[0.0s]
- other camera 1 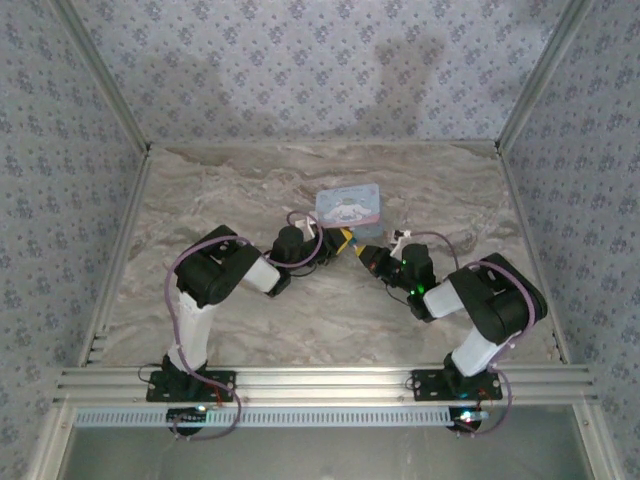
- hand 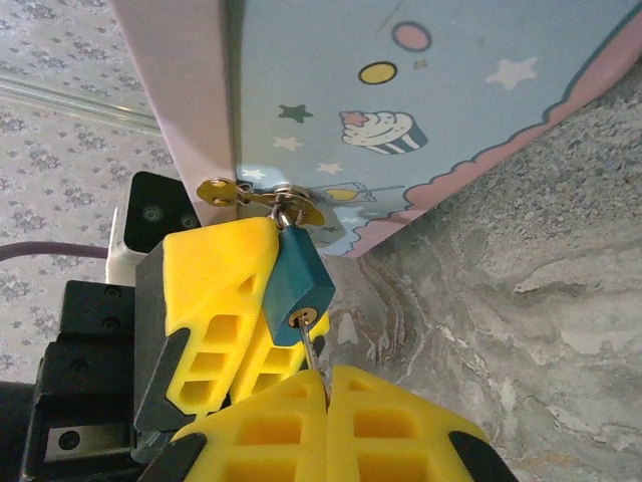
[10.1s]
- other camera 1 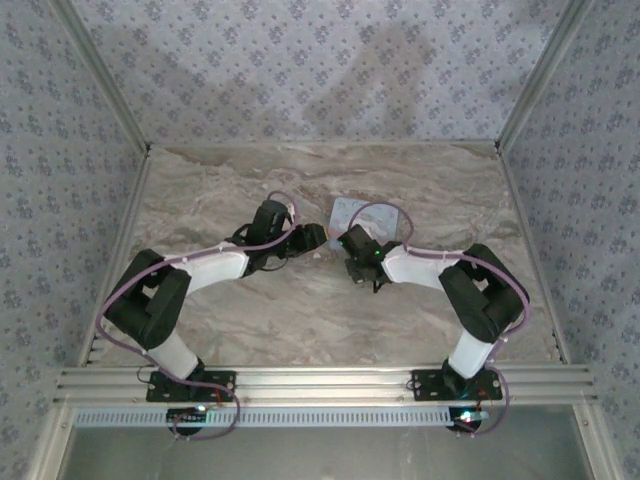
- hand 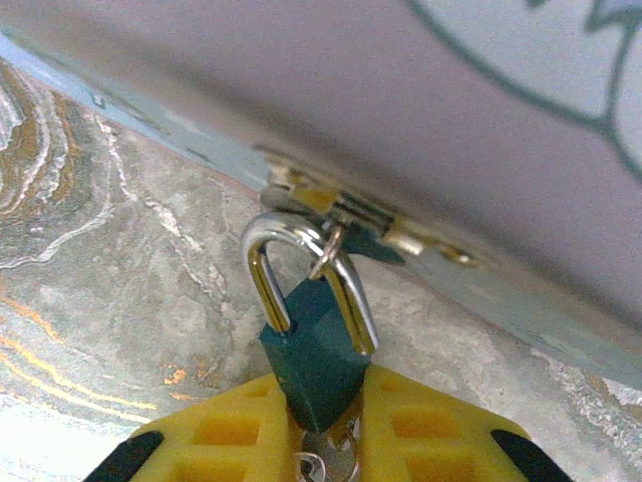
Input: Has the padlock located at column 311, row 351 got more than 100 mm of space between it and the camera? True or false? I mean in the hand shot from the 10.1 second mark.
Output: false
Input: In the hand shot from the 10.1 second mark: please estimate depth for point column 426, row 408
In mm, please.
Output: About 72 mm from the camera.
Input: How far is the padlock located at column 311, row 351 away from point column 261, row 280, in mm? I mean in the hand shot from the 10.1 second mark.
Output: My estimate is 18 mm.
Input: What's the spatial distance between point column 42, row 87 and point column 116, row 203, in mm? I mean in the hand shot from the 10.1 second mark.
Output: Around 32 mm, point to point.
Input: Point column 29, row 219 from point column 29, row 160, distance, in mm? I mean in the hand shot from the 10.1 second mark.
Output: I'd say 14 mm.
